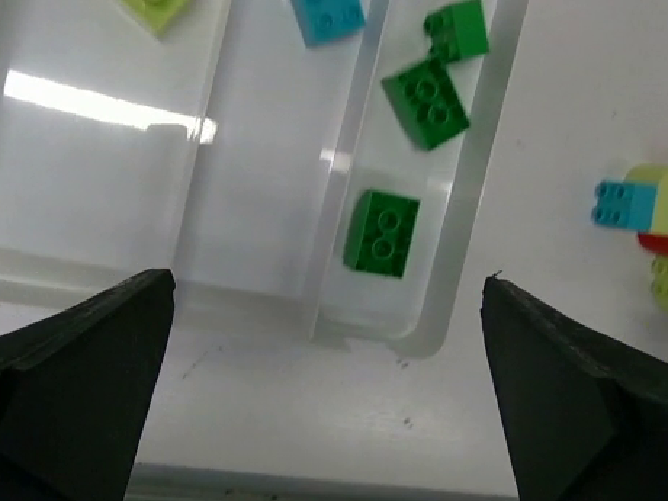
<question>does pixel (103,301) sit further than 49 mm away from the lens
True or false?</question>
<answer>true</answer>
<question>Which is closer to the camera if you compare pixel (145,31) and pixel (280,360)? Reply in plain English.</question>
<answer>Pixel (145,31), I think.</answer>
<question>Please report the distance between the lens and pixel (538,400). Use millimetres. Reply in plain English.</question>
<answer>About 106 mm.</answer>
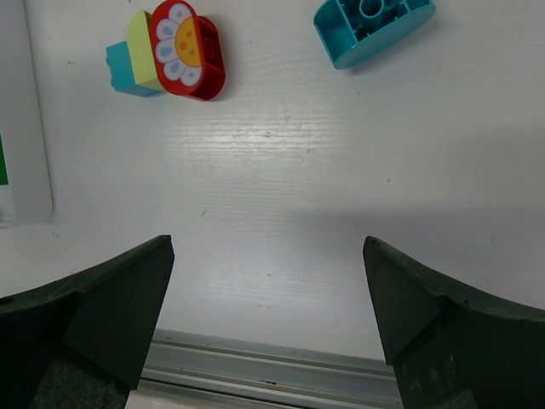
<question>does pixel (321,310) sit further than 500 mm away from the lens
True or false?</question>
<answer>false</answer>
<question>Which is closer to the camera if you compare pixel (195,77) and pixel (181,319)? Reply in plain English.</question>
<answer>Pixel (195,77), I think.</answer>
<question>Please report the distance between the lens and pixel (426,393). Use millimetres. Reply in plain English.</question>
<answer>About 86 mm.</answer>
